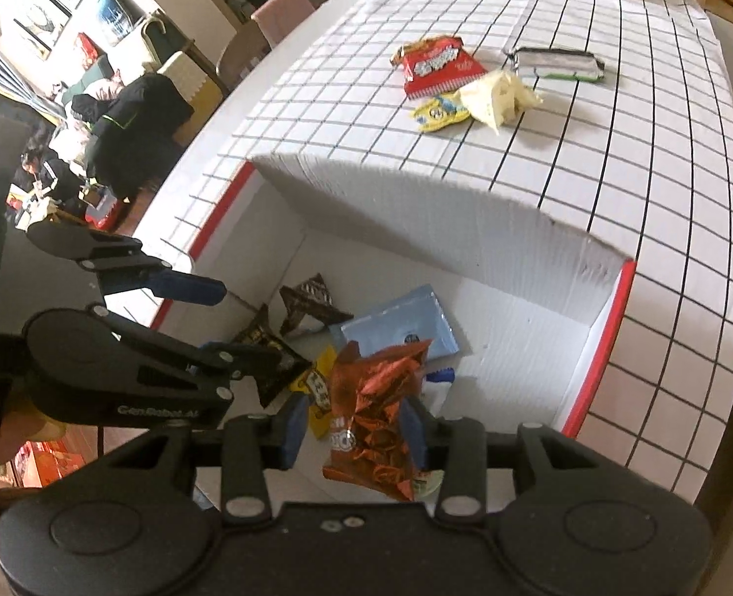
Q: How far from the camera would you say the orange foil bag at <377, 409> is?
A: 186 mm
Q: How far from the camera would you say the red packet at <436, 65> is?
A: 358 mm
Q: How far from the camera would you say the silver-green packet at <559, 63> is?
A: 311 mm
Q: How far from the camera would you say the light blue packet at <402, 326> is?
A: 271 mm
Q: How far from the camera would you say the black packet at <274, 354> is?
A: 192 mm
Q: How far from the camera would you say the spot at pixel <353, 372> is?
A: 207 mm
